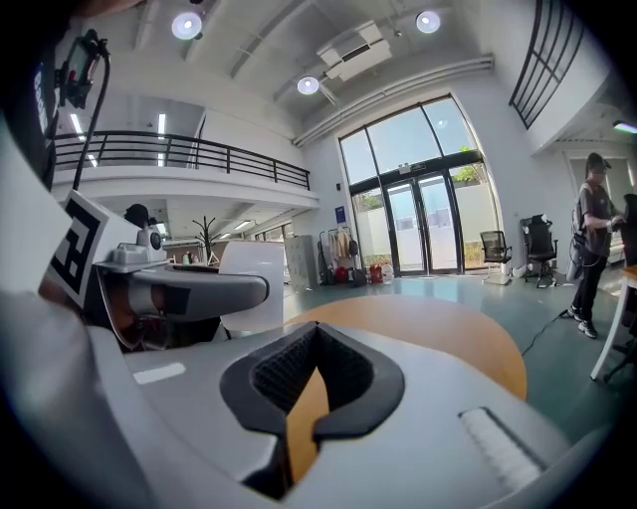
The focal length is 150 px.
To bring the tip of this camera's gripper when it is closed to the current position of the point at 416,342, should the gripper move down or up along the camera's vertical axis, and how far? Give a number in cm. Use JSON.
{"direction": "down", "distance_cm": 27.9}

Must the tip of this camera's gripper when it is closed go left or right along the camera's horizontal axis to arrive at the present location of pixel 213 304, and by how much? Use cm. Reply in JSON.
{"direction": "left", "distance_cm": 6.6}

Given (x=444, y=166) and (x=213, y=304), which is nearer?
(x=213, y=304)

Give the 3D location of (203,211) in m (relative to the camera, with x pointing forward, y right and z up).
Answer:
(3.298, -2.966, 1.010)

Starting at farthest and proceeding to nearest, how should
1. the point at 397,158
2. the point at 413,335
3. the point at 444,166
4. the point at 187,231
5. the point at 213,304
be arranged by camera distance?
the point at 187,231 → the point at 397,158 → the point at 444,166 → the point at 413,335 → the point at 213,304

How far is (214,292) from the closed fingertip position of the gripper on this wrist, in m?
0.070

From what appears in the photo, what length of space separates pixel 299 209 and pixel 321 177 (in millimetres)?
1277

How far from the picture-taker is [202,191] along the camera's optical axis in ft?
7.709

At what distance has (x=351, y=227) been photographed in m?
4.089

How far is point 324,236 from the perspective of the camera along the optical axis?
4.439 metres

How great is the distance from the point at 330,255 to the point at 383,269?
1.492 metres

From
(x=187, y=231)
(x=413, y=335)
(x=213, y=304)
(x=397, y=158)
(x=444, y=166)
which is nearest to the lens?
(x=213, y=304)

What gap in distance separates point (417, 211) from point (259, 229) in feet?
18.038

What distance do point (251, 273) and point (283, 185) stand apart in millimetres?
4077

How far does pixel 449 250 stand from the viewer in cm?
287.4

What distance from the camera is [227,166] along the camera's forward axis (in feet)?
9.311

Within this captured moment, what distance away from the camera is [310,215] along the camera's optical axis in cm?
489.3

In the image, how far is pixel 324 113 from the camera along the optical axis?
378.4 cm

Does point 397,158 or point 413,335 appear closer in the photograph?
point 413,335

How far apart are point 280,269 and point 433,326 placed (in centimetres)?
68.0

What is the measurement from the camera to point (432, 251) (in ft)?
10.318

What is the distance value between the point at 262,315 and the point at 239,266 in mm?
51

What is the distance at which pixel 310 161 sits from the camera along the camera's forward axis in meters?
4.640

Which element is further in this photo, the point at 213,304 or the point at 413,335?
the point at 413,335

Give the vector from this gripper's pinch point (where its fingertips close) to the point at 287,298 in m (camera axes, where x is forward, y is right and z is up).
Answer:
(3.479, -0.757, -1.150)

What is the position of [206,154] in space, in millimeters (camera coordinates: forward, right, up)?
(2586, -2500, 2148)

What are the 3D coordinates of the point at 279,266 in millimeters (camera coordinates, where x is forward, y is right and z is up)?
(144, -38, -16)
